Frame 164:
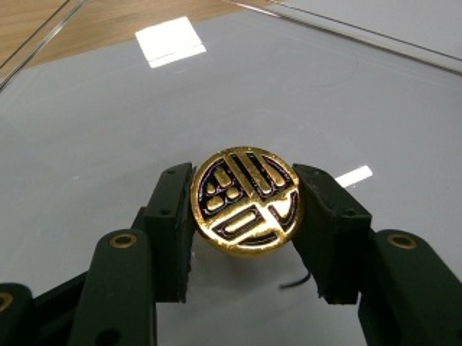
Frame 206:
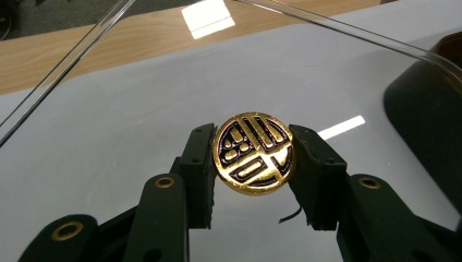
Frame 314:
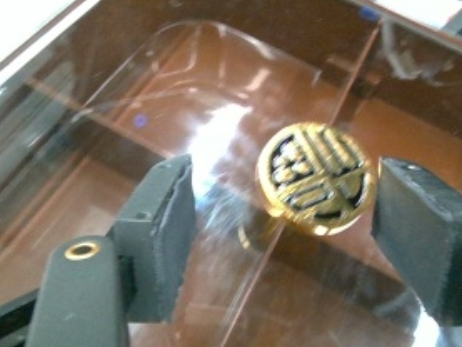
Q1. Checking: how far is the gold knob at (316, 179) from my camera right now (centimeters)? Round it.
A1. about 10 centimetres

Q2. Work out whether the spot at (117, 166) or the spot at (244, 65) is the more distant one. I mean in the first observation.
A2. the spot at (244, 65)

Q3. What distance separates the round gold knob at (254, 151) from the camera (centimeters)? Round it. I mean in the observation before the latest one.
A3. about 9 centimetres

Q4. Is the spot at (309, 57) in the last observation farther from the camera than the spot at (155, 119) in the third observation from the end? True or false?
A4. true

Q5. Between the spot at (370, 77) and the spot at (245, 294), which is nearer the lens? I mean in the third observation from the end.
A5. the spot at (245, 294)

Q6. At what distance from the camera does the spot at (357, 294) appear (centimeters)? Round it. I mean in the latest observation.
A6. about 17 centimetres

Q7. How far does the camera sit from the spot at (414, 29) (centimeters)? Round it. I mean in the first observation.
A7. about 18 centimetres

